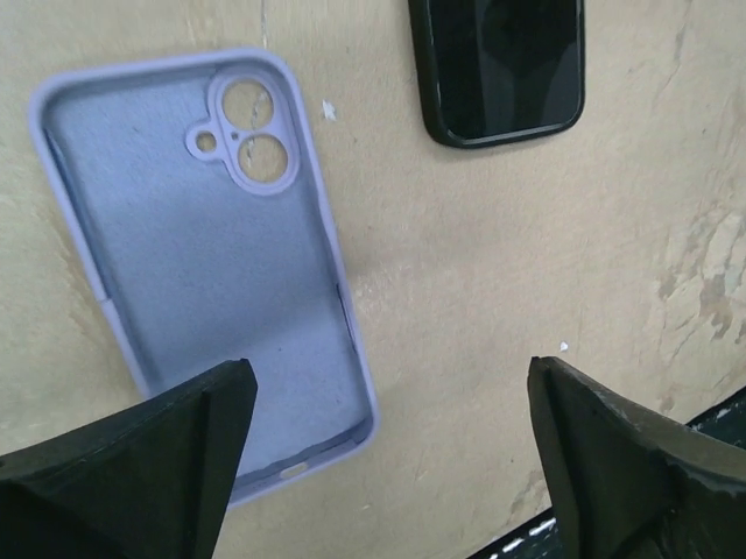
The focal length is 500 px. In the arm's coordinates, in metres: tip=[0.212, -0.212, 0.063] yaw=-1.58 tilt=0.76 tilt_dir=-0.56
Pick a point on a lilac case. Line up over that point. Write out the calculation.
Lilac case: pixel (206, 243)
Where the gripper would land: (334, 321)
Offset right in the image ≈ -0.044 m
Offset up in the image ≈ 0.033 m
Image right, in the arm's axes = (cos(yaw), sin(yaw)) = (cos(-1.58), sin(-1.58)) = (-0.009, -1.000)
Image up, in the arm's axes = (-sin(yaw), cos(yaw)) = (1.000, -0.009)
Move = offset right × image right + offset up × image up = -0.044 × (-0.009, -1.000) + 0.033 × (1.000, -0.009) = (0.033, 0.044) m
Target = tip + move = (0.212, -0.212) + (0.033, 0.044) = (0.245, -0.168) m
Distance to move = √(0.033² + 0.044²) = 0.055 m
Already lined up (within 0.02 m)? 0.055 ≥ 0.02, so no
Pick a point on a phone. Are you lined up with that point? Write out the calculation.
Phone: pixel (499, 47)
Where the gripper would land: (334, 321)
Offset right in the image ≈ 0.063 m
Offset up in the image ≈ 0.106 m
Image right, in the arm's axes = (cos(yaw), sin(yaw)) = (cos(-1.58), sin(-1.58)) = (-0.009, -1.000)
Image up, in the arm's axes = (-sin(yaw), cos(yaw)) = (1.000, -0.009)
Move = offset right × image right + offset up × image up = 0.063 × (-0.009, -1.000) + 0.106 × (1.000, -0.009) = (0.105, -0.064) m
Target = tip + move = (0.212, -0.212) + (0.105, -0.064) = (0.317, -0.276) m
Distance to move = √(0.105² + (-0.064)²) = 0.123 m
Lined up (within 0.02 m)? 0.123 ≥ 0.02, so no
